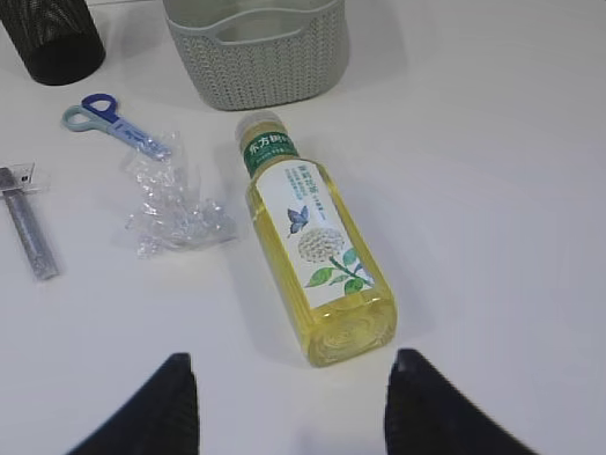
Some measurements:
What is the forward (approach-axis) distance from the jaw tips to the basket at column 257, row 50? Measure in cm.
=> The forward offset of the basket at column 257, row 50 from the gripper's fingertips along the approach axis is 38.3cm.
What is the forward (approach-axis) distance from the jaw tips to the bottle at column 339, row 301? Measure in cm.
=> The forward offset of the bottle at column 339, row 301 from the gripper's fingertips along the approach axis is 17.7cm.
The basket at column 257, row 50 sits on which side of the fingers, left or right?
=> To bring the tool in line with the basket at column 257, row 50, nudge it left.
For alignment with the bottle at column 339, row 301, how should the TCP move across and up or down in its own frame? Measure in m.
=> In gripper coordinates, pointing the fingers straight at the bottle at column 339, row 301 calls for a shift of 0.032m right and 0.085m down.
